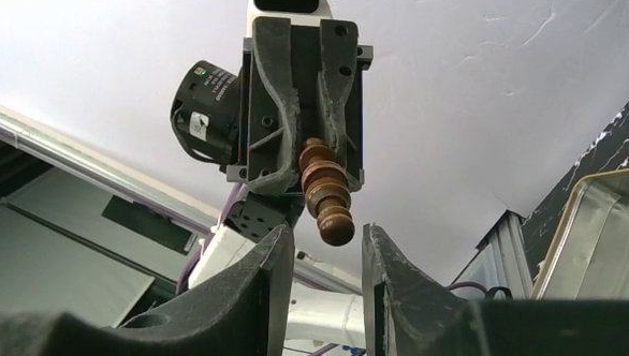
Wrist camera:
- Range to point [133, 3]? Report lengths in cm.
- 73.1 cm
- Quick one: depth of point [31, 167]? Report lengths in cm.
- 368.0 cm
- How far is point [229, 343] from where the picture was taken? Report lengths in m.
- 0.066 m
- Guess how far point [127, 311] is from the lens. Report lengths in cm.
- 325.6 cm
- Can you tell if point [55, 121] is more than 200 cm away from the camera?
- no
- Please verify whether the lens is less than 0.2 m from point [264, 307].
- yes
